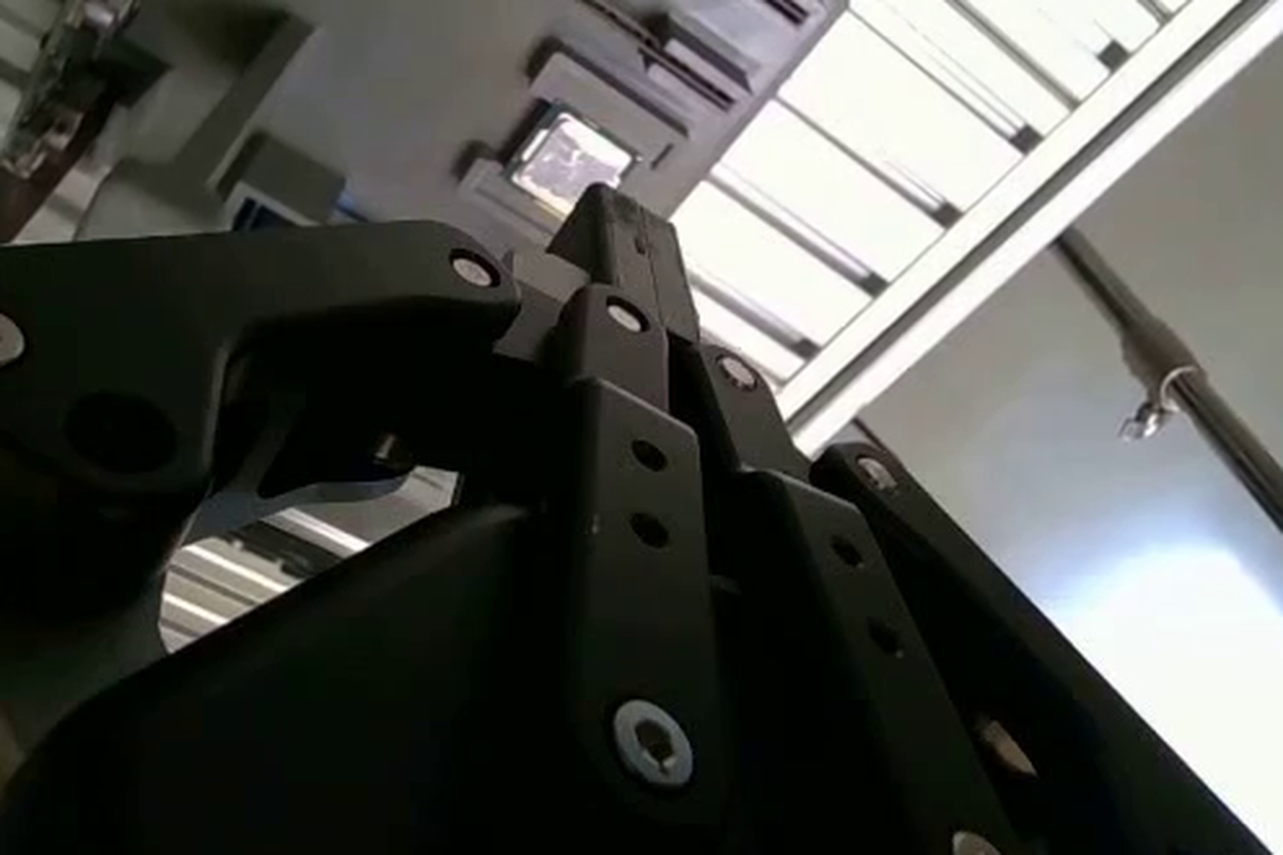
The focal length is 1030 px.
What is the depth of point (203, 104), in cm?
36.0
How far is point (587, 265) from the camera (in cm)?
14.2
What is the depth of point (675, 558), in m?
0.081
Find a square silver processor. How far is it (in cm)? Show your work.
Pixel: (566, 156)
Edge pixels: (543, 202), (594, 131)
Apparent size = sqrt((594 - 543)^2 + (202 - 131)^2) = 87 px
Actual size: about 3.2 cm
Depth = focal length * actual size / apparent size = 1030 * 3.2 / 87 = 37.9 cm
